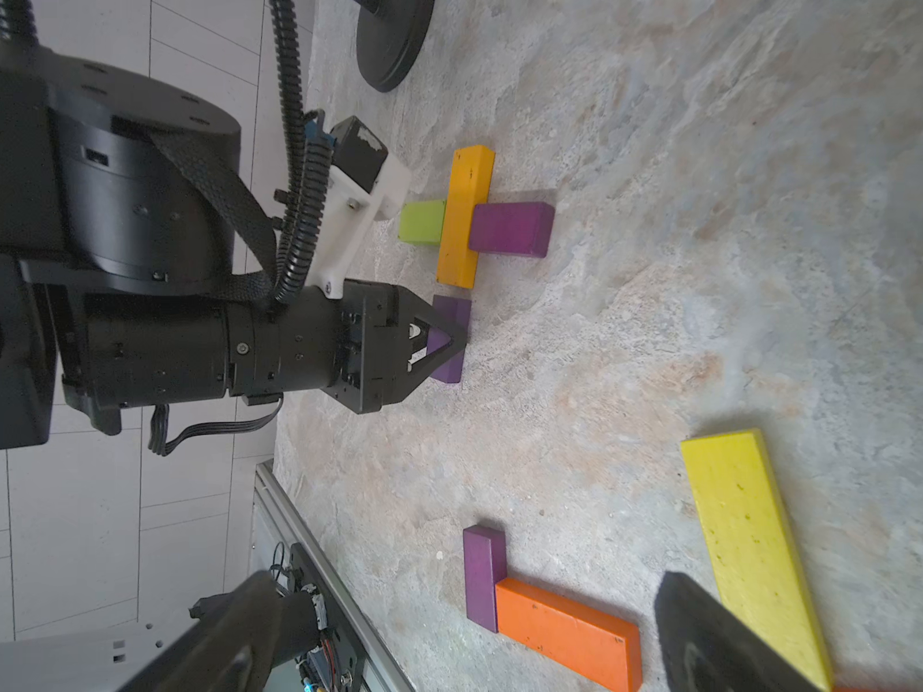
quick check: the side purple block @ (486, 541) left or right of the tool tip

right

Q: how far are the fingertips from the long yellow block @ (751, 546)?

13.2 cm

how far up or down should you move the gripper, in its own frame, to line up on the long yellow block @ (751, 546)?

down by 4.3 cm

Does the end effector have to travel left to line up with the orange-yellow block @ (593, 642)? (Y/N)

N

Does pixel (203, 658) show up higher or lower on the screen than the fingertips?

lower

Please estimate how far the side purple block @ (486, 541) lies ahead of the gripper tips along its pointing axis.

12.7 cm

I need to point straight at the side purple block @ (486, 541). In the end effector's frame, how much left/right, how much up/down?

right by 1.1 cm / down by 13.2 cm

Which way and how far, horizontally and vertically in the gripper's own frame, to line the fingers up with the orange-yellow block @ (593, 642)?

right by 6.7 cm / down by 12.8 cm

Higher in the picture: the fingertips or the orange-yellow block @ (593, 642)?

the fingertips

